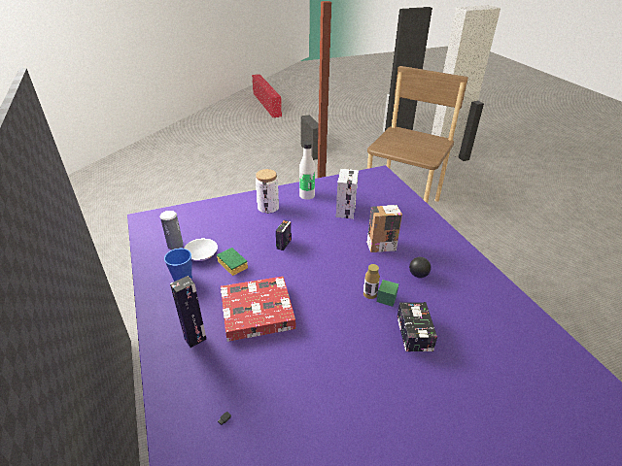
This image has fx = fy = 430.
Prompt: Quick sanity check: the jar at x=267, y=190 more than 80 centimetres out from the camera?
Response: yes

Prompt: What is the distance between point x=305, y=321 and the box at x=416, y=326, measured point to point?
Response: About 30 centimetres.

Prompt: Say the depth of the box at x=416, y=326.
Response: Looks like 113 centimetres.

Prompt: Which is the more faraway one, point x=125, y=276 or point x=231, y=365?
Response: Point x=125, y=276, I'd say.

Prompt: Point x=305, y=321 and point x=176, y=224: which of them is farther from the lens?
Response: Probably point x=176, y=224.

